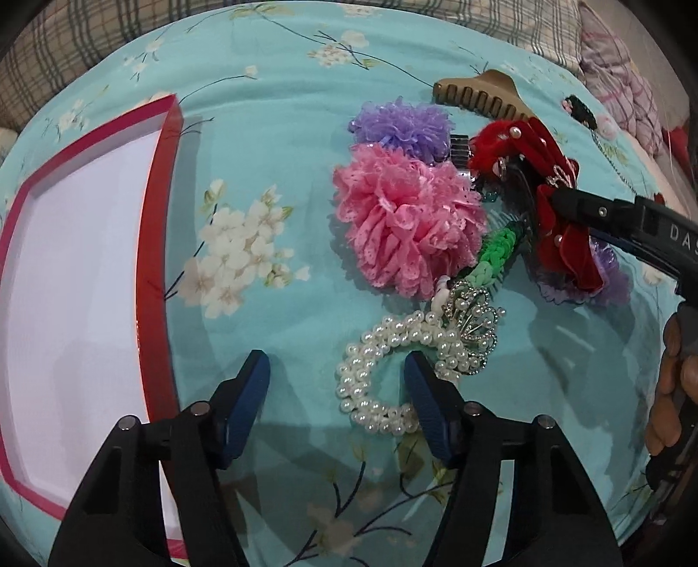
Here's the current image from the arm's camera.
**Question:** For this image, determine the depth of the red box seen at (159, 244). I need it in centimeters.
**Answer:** 12.1 centimeters

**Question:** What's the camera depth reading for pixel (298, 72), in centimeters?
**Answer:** 18.9 centimeters

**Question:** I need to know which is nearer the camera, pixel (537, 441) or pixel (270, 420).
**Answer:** pixel (537, 441)

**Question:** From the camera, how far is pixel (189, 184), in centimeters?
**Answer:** 14.3 centimeters

